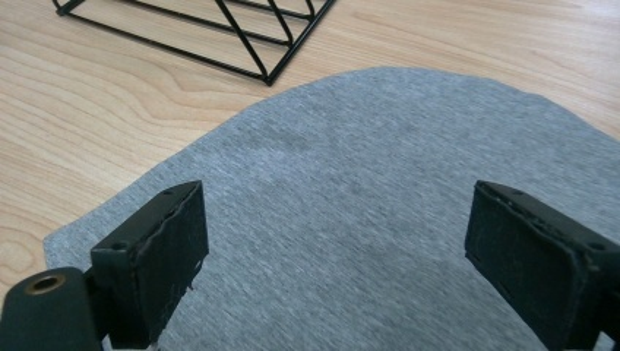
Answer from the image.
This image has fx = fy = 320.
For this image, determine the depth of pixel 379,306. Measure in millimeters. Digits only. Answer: 126
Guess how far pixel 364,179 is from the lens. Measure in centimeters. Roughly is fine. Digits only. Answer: 15
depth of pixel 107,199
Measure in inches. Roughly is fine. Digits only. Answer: 6
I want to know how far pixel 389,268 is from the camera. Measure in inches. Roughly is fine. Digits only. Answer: 5
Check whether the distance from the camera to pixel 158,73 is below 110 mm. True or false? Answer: False
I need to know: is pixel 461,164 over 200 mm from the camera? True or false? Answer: False
